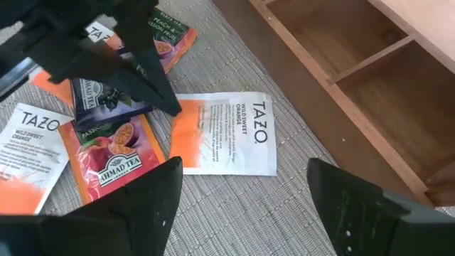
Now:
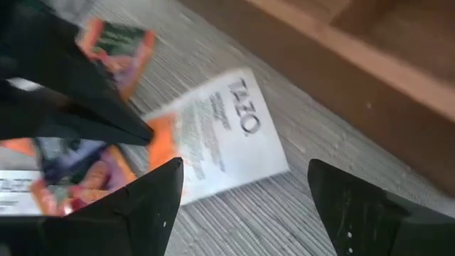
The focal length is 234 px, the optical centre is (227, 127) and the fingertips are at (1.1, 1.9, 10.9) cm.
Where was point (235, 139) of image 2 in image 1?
[248, 142]
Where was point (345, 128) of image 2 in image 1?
[322, 151]
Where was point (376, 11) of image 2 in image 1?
[362, 79]
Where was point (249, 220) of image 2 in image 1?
[241, 196]
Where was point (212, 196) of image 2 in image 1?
[218, 175]
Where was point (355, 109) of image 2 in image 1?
[333, 139]
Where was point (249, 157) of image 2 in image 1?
[254, 157]
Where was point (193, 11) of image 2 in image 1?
[231, 26]
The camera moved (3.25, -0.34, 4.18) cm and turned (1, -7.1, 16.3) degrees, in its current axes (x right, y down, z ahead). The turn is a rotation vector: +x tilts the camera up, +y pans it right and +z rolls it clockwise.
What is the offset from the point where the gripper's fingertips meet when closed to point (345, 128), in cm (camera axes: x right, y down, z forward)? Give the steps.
In image 1: (322, 151)
Lens distortion: small
Without the rotation = (322, 151) rotated by (-1, 7.1, -16.3) degrees = (361, 123)
Disparity in x = 361 − 345 = 16 px
Pixels from centre = 361 − 227 = 134 px
Depth = (focal length × move right − pixels from centre × move ahead) / disparity = (234 × 3.25 − 134 × 4.18) / 16 = (760.5 − 560.12) / 16 = 200.38 / 16 = 12.5 cm
Right of the camera = (x − centre x) × depth / focal length = (345 − 227) × 12.5 / 234 = 6.3 cm
Down from the camera = (y − centre y) × depth / focal length = (128 − 127) × 12.5 / 234 = 0.1 cm
From the fingertips = (right, down, depth) − fingertips = (6.3, 0.1, 12.5) − (1.1, 1.9, 10.9) = (5.2, -1.8, 1.6) cm
Would closing now pinch that exact spot? no
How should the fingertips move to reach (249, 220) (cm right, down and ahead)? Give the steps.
In image 1: (241, 196)
Lens distortion: small
Without the rotation = (241, 196) rotated by (-1, 7.1, -16.3) degrees = (290, 191)
Disparity in x = 290 − 249 = 41 px
Pixels from centre = 290 − 227 = 63 px
Depth = (focal length × move right − pixels from centre × move ahead) / disparity = (234 × 3.25 − 63 × 4.18) / 41 = (760.5 − 263.34) / 41 = 497.16 / 41 = 12.1 cm
Right of the camera = (x − centre x) × depth / focal length = (249 − 227) × 12.1 / 234 = 1.1 cm
Down from the camera = (y − centre y) × depth / focal length = (220 − 127) × 12.1 / 234 = 4.8 cm
From the fingertips = (right, down, depth) − fingertips = (1.1, 4.8, 12.1) − (1.1, 1.9, 10.9) = (0.0, 2.9, 1.2) cm
Would closing now pinch that exact spot? no
